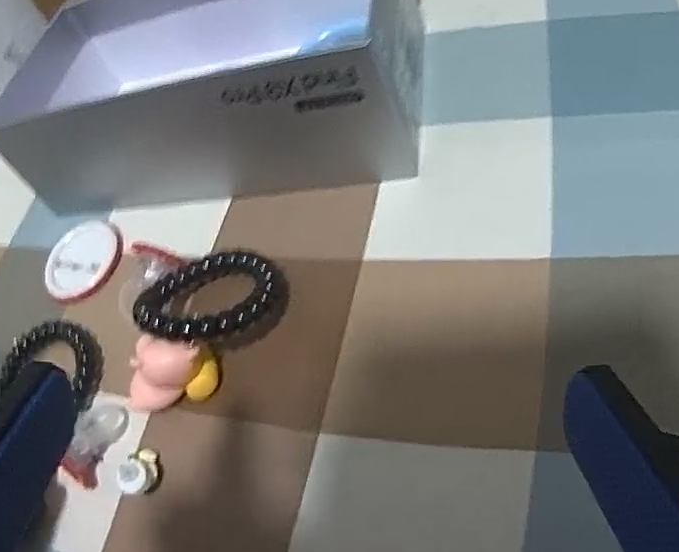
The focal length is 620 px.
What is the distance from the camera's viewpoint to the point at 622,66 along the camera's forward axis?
0.723 ft

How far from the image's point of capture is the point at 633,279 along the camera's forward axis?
17.5 centimetres

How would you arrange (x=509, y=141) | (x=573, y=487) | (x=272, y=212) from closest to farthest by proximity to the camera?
(x=573, y=487)
(x=509, y=141)
(x=272, y=212)

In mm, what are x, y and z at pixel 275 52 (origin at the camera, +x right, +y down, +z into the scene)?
(-32, -112, 295)

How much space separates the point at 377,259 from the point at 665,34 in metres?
0.157

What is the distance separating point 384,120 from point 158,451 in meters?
0.136

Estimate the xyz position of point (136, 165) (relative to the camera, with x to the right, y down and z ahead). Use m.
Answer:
(-0.084, -0.044, 0.242)

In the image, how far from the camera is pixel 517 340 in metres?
0.180

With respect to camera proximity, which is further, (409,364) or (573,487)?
(409,364)

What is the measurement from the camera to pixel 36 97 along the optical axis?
0.268m

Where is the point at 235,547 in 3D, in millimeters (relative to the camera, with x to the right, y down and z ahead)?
(-30, 82, 171)

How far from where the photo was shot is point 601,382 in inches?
3.94

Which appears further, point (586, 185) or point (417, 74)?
point (417, 74)

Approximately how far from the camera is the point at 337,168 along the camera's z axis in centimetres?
22.7

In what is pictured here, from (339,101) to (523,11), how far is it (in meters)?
0.122

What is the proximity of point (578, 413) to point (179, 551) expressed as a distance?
13.1cm

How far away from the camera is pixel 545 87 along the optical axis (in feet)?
0.751

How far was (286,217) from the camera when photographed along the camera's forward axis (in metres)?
0.237

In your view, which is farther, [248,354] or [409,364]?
[248,354]

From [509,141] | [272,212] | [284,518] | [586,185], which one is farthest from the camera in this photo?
[272,212]

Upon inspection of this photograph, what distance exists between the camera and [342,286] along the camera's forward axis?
21.1cm

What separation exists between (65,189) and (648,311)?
0.244m

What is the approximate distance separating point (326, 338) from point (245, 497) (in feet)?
0.191
